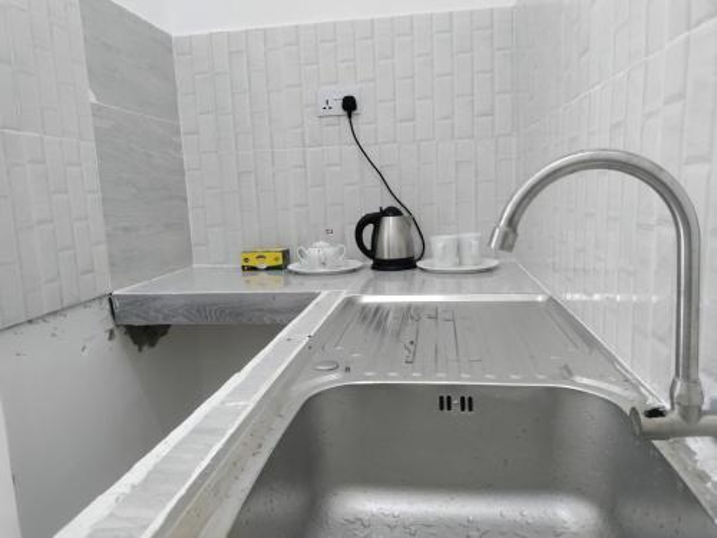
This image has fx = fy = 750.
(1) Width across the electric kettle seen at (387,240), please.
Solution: 0.17 m
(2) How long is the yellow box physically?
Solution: 0.13 m
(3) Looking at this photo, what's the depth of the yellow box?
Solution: 2.16 m
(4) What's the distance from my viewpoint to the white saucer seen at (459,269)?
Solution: 1.97 m
